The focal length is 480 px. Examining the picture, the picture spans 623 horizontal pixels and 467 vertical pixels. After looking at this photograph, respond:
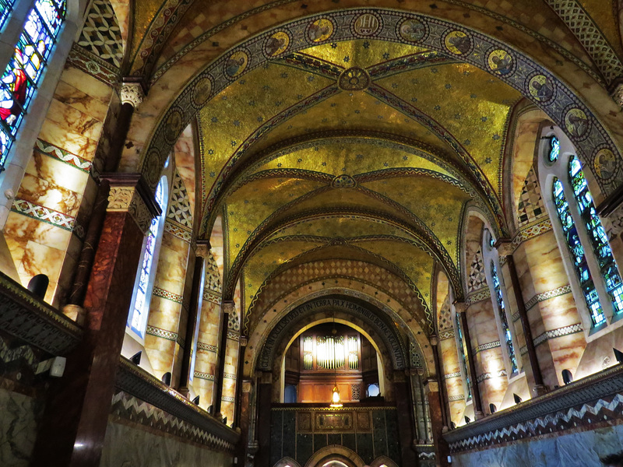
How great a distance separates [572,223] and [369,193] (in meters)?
6.11

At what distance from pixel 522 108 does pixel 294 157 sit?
5603 mm

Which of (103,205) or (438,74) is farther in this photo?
(438,74)

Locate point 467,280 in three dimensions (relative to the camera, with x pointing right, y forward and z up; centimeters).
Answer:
(452, 1389, -136)

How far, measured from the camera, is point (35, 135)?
528 cm

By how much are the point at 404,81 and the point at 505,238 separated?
160 inches

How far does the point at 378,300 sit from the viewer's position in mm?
18750

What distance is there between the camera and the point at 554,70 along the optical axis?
7.35 meters

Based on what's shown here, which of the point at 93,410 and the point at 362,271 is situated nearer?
the point at 93,410

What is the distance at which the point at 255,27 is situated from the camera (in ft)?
25.3

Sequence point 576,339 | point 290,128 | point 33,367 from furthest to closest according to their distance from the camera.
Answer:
1. point 290,128
2. point 576,339
3. point 33,367

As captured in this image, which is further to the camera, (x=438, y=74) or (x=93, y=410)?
(x=438, y=74)

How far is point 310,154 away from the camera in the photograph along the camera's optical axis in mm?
12781

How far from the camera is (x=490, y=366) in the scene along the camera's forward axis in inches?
503

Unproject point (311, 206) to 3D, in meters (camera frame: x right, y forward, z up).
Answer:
(0.01, 15.09, 0.84)

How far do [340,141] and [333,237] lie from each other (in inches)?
243

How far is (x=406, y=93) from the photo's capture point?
10469 millimetres

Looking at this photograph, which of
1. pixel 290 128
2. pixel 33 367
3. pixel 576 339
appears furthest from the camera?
pixel 290 128

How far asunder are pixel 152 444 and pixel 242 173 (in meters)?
6.30

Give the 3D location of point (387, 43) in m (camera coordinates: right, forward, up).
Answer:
(1.52, 9.63, 3.81)

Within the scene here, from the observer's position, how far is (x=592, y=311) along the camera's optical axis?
8.48 m

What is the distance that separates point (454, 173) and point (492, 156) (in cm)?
99

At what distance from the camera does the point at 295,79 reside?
400 inches
